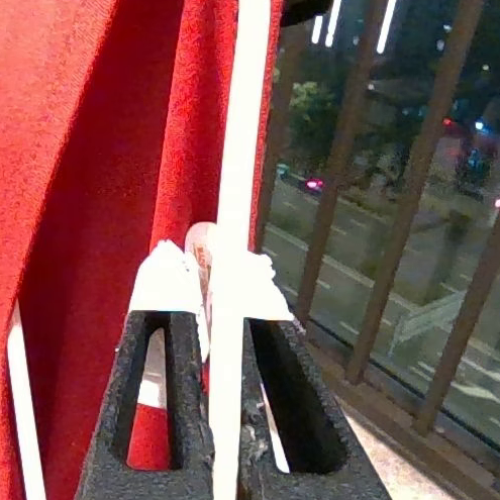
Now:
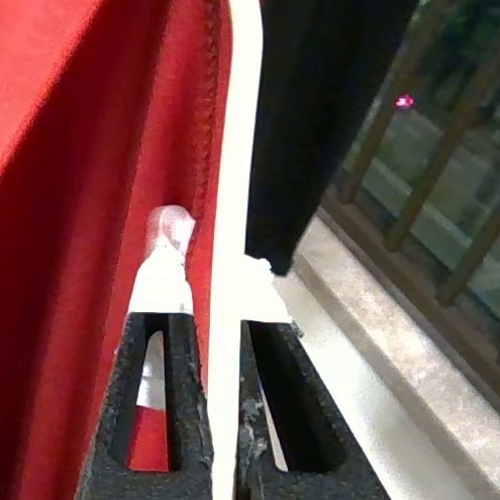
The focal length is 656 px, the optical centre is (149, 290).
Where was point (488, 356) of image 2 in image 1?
[403, 423]
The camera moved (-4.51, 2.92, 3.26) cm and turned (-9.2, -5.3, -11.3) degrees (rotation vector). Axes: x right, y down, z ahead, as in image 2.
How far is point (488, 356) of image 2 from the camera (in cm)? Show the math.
Same point in image 1: (403, 423)
Lens distortion: small
With the camera's turn undone = (403, 423) rotated by (9.2, 5.3, 11.3) degrees = (446, 373)
Parallax in x = 446 − 488 = -42 px
Pixels from centre = 446 − 149 = 297 px
Depth = (focal length × move right − pixels from centre × move ahead) ÷ parallax = (656 × (-4.51) − 297 × 3.26) ÷ (-42) = (-2958.56 − 968.22) ÷ (-42) = -3926.78 ÷ (-42) = 93.5 cm
